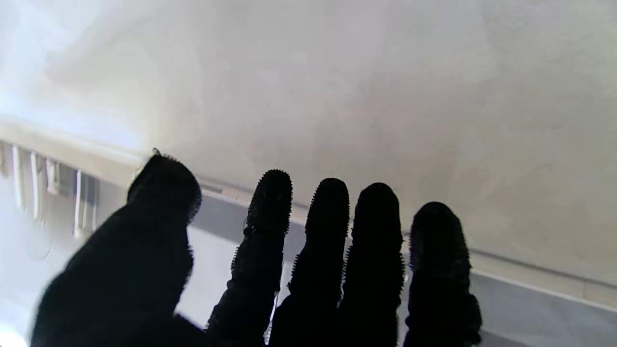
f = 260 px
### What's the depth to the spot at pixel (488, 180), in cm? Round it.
18 centimetres.

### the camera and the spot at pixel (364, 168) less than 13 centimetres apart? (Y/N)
N.

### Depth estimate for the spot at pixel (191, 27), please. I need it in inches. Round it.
9 inches.

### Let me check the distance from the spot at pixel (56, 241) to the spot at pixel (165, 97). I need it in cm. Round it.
31 centimetres.

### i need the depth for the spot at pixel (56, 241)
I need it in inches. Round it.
15 inches.

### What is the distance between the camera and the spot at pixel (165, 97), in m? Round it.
0.26 metres.

